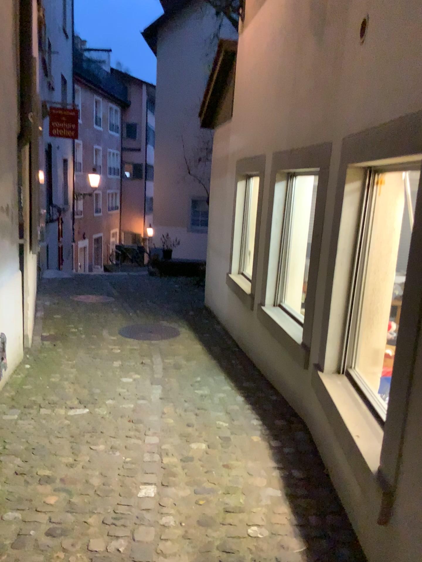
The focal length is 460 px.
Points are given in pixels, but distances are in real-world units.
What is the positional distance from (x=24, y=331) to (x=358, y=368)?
2.89m

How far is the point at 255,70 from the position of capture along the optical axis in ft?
14.8

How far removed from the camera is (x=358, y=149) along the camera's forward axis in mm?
2211

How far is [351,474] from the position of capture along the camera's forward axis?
6.53 ft

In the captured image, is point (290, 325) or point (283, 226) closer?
point (290, 325)

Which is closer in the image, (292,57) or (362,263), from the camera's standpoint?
(362,263)

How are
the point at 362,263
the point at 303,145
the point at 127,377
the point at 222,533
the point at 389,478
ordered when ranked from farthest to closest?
the point at 127,377
the point at 303,145
the point at 362,263
the point at 222,533
the point at 389,478

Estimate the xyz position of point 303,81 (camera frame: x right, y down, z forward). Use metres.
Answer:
(0.64, -1.33, 3.16)

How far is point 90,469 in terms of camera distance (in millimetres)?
2342

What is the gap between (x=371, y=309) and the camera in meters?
2.54

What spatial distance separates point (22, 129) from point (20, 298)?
1.41 m

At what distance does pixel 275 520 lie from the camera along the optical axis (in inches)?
78.7

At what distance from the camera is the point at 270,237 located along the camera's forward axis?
4.09m

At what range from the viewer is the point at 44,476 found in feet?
7.42

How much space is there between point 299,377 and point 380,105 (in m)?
1.83

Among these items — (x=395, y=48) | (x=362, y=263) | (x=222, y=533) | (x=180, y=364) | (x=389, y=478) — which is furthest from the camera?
(x=180, y=364)

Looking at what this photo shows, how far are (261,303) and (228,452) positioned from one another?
1.80 meters

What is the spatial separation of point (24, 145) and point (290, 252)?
7.71 ft

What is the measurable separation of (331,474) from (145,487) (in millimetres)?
933

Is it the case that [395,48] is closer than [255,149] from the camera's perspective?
Yes

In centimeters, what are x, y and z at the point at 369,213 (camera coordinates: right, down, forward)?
(87, -34, 251)

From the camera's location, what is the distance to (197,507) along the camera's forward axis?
2076mm

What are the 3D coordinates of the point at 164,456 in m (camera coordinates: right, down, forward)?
(-0.25, 0.99, 2.50)
